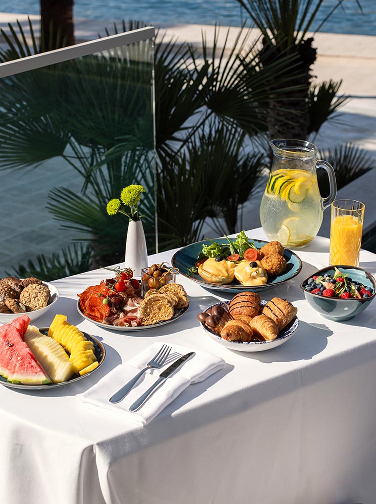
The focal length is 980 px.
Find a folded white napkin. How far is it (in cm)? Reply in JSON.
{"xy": [148, 378], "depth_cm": 184.5}
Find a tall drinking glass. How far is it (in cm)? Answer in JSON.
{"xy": [346, 232], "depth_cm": 220.1}
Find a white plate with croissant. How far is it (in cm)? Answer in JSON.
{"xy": [250, 322], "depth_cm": 194.7}
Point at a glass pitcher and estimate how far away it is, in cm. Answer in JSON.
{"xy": [294, 194], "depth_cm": 232.1}
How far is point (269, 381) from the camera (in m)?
1.863
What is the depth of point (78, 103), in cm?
297.0
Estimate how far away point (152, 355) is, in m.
1.908
